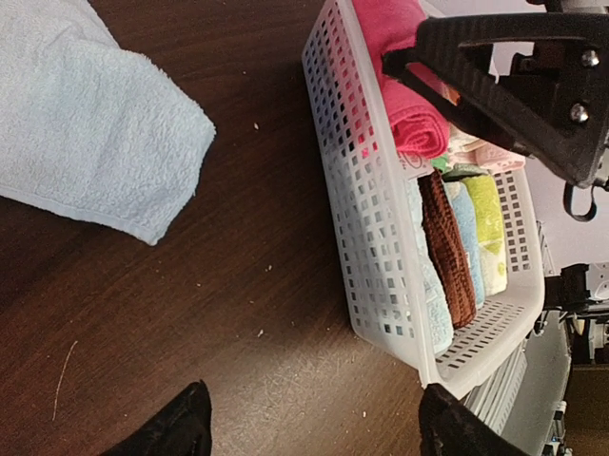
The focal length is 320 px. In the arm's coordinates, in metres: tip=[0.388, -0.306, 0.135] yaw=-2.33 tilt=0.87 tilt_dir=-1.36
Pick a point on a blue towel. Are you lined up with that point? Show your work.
Blue towel: at (458, 194)
Spot straight below the gripper: (210, 358)
Offset right in the image ≈ 0.209 m
Offset up in the image ≈ 0.144 m
Image right, in the arm's axes = (cos(yaw), sin(yaw)) = (cos(-2.33), sin(-2.33)) = (-0.688, -0.725)
Image up, in the arm's axes = (-sin(yaw), cos(yaw)) = (0.725, -0.688)
Move = offset right × image right + offset up × image up = 0.209 × (-0.688, -0.725) + 0.144 × (0.725, -0.688) = (-0.039, -0.251) m
Target = tip + move = (0.388, -0.306) + (-0.039, -0.251) = (0.349, -0.557) m
Length of the move = √((-0.039)² + (-0.251)²) = 0.254 m
Lined up (within 0.02 m)? 0.254 ≥ 0.02, so no
